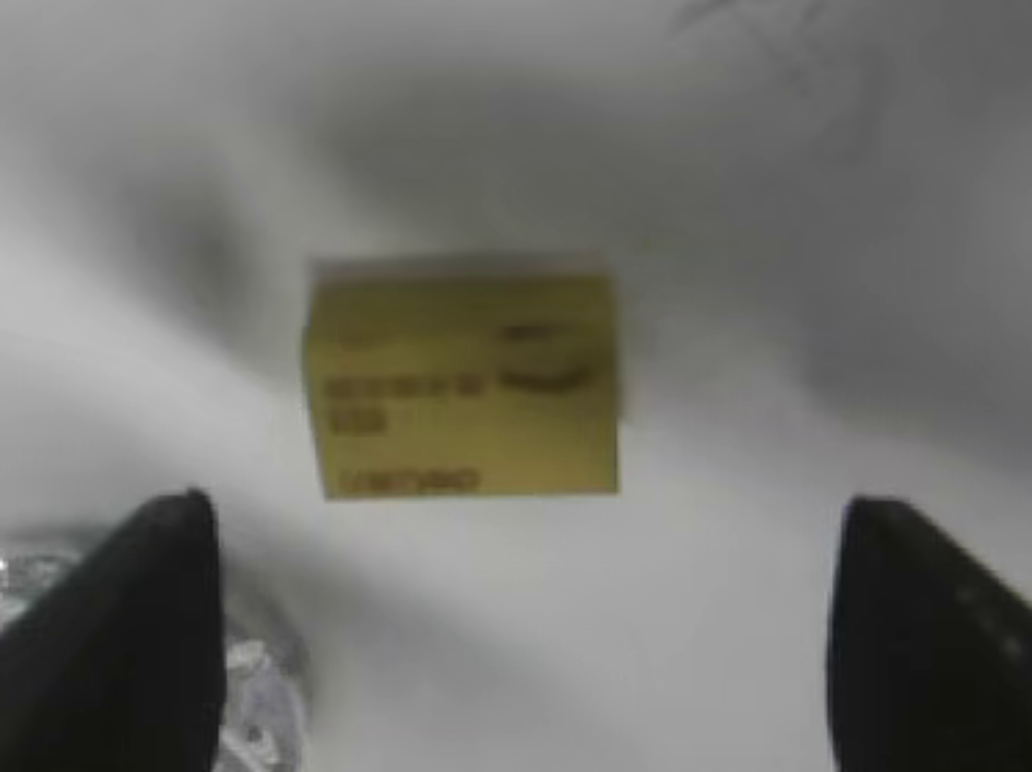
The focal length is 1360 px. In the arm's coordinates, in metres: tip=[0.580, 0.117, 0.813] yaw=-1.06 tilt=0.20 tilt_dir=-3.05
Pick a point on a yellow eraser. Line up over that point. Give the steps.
Yellow eraser: pixel (466, 380)
Spot straight below the gripper: (539, 435)
Error right in the image ~ -0.008 m
Error up in the image ~ 0.006 m
Image right, in the arm's axes = (cos(yaw), sin(yaw)) = (cos(-1.06), sin(-1.06)) = (0.489, -0.872)
Image up, in the arm's axes = (-sin(yaw), cos(yaw)) = (0.872, 0.489)
Move = error right * image right + error up * image up = -0.008 * (0.489, -0.872) + 0.006 * (0.872, 0.489) = (0.001, 0.010) m
New position = tip + move = (0.580, 0.117) + (0.001, 0.010) = (0.581, 0.127) m
Length of the move = sqrt(0.001**2 + 0.010**2) = 0.010 m
Lined up before the move (within 0.02 m)? 0.010 < 0.02, so yes
